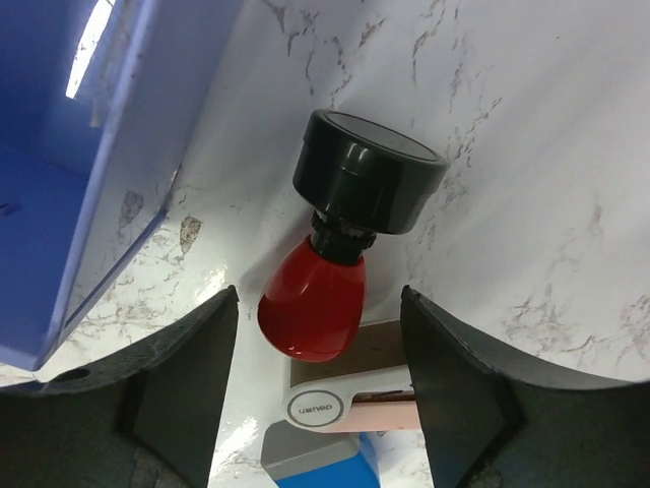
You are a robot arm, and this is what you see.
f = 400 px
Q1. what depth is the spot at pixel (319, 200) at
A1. 4.2 in.

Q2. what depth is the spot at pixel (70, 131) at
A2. 5.1 in.

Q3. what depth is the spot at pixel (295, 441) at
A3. 6.8 in.

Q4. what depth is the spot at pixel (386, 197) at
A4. 4.0 in.

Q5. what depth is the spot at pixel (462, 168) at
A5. 5.4 in.

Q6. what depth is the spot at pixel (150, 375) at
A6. 3.0 in.

